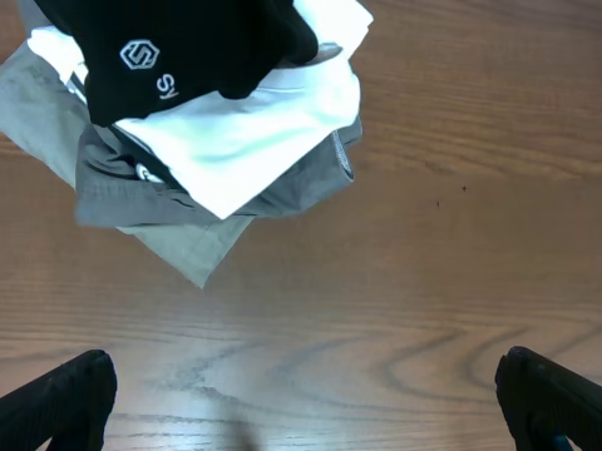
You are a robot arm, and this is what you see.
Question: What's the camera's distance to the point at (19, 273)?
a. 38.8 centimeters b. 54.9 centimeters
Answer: a. 38.8 centimeters

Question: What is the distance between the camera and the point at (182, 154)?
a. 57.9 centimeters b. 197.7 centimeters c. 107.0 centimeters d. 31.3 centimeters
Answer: d. 31.3 centimeters

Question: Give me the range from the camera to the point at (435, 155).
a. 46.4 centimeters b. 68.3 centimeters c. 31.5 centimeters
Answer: a. 46.4 centimeters

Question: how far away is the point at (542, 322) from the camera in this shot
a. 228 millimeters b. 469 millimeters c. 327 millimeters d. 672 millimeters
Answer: b. 469 millimeters

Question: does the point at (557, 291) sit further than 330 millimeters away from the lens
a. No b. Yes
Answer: b. Yes

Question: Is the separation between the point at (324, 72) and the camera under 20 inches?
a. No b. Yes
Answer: b. Yes

